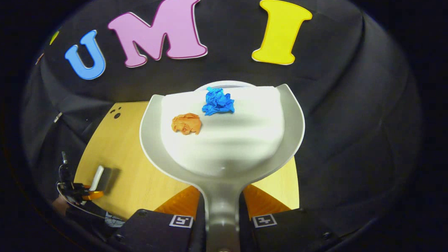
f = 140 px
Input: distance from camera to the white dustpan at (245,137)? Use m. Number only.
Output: 0.169
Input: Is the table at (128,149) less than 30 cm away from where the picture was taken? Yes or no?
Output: no
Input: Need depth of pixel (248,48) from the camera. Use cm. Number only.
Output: 35.2
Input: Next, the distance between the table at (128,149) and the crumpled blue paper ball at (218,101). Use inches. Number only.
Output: 19.5
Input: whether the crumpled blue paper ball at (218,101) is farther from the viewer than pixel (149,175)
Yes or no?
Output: no
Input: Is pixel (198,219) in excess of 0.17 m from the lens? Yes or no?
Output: no
